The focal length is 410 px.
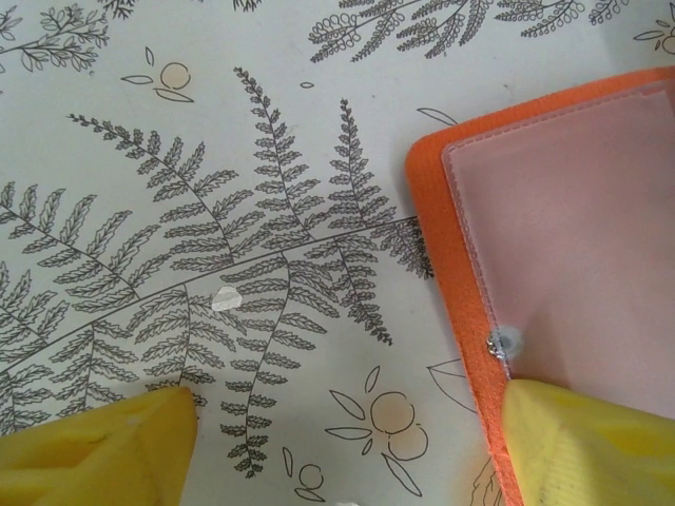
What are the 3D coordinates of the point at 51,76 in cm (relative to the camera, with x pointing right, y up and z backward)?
(-7.4, 4.5, -10.4)

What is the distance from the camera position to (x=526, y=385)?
0.282ft

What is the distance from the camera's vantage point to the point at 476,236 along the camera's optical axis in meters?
0.096

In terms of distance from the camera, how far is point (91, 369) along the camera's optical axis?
99mm

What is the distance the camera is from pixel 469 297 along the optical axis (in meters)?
0.096

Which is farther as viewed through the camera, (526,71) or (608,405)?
(526,71)

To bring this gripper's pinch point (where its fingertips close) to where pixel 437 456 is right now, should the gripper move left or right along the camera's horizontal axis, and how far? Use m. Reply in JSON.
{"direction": "right", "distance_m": 0.021}

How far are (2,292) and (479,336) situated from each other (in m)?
0.116

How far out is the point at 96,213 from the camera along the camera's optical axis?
0.101 m

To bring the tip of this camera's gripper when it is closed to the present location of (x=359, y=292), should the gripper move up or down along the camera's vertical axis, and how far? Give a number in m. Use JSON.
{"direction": "up", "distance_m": 0.025}

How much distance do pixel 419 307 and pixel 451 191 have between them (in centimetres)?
2.9

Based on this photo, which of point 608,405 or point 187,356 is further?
point 187,356

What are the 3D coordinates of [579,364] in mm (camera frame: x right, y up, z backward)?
(55, -26, -94)

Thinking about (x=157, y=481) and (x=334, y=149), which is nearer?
(x=157, y=481)

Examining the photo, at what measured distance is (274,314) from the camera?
0.329 feet

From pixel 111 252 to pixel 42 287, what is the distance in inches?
0.74

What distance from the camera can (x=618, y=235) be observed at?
0.095 meters

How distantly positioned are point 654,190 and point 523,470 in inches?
2.77

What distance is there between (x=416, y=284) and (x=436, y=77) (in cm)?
5.3

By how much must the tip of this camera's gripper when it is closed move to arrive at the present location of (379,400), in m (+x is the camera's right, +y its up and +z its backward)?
(0.007, -0.001, -0.005)

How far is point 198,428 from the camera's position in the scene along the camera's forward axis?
0.098 meters

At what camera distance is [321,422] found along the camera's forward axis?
0.099 metres

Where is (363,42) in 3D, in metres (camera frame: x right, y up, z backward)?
(0.006, 0.054, -0.105)

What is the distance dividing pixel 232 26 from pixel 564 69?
0.086 m

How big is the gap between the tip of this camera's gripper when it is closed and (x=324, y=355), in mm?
13
